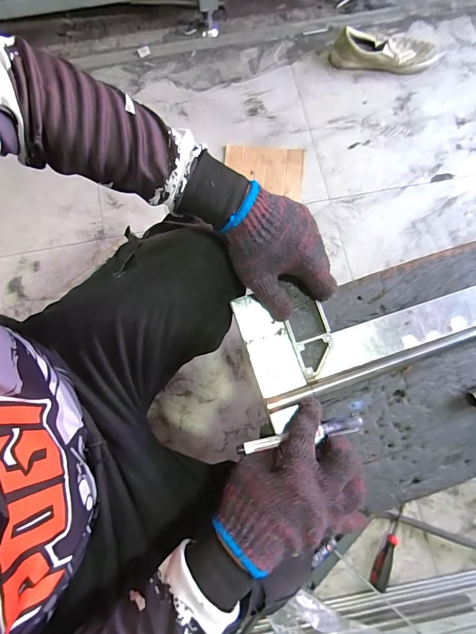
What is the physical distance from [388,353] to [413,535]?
1.877 feet

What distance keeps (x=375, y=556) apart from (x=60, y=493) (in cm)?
68.0

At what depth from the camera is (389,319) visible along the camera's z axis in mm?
373

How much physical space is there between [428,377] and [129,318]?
13.84 inches

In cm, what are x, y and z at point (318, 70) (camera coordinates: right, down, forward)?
(23.1, -70.9, 93.9)

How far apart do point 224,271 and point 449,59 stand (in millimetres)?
1094

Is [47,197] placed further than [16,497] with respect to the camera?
Yes

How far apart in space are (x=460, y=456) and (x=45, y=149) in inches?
20.32

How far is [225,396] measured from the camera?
2.478 feet

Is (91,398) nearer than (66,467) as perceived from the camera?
No

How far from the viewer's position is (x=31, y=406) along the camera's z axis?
290 mm

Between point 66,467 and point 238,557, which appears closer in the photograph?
point 238,557

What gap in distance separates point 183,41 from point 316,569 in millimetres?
1386

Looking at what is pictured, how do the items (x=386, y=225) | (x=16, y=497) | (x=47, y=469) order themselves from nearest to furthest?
(x=16, y=497)
(x=47, y=469)
(x=386, y=225)

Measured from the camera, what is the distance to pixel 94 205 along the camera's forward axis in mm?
854

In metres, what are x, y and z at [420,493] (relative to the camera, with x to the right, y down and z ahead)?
(0.197, 0.190, 0.352)

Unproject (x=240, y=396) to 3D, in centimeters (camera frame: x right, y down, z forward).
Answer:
(0.6, 18.4, 75.6)

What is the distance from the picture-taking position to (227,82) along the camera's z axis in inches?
36.80

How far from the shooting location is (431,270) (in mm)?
403

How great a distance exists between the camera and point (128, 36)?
973mm

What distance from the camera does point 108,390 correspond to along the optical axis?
1.321ft

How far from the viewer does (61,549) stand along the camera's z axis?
0.995 ft

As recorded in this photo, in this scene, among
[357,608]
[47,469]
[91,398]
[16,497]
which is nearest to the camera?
[16,497]
